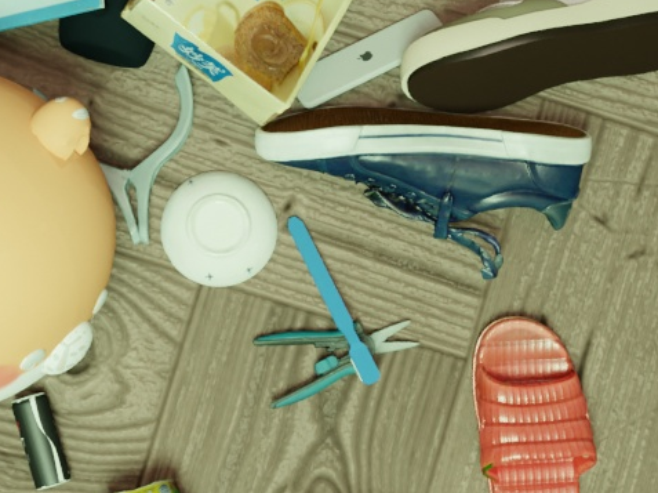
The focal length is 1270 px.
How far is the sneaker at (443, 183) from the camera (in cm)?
110.9
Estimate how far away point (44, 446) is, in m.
1.087
